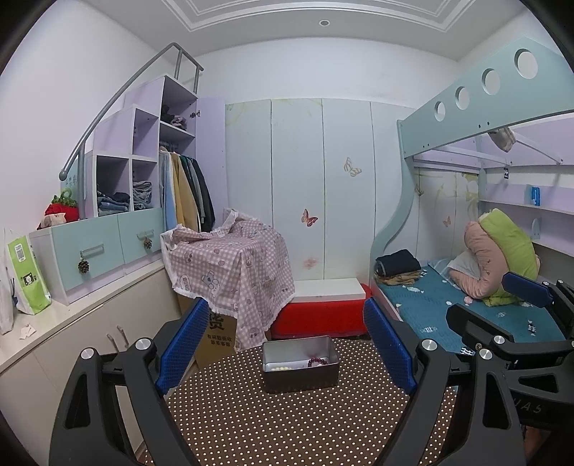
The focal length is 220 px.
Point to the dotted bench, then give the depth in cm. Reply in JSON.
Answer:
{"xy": [287, 423], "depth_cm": 28.4}

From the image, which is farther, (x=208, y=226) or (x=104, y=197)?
(x=208, y=226)

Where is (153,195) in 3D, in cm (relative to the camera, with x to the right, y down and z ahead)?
(-80.9, -27.0, 114.0)

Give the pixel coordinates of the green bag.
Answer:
[27,274]

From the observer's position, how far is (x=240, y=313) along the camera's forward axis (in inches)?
37.28

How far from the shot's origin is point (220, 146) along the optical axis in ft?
5.156

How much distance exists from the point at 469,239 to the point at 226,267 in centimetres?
161.9

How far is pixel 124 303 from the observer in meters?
0.716

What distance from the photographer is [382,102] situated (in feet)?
4.817

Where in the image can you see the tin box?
(300, 364)

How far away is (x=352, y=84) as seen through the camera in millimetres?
1460

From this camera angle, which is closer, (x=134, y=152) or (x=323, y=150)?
(x=134, y=152)

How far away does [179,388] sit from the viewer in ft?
1.146

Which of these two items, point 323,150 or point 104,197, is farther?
point 323,150

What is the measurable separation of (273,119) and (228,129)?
0.374 metres

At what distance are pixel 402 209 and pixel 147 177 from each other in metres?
1.840

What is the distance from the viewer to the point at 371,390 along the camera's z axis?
340 millimetres

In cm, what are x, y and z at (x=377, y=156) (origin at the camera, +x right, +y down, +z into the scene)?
(71.0, -66.0, 156.3)

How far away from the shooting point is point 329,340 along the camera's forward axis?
0.432 metres

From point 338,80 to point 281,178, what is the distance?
994 millimetres
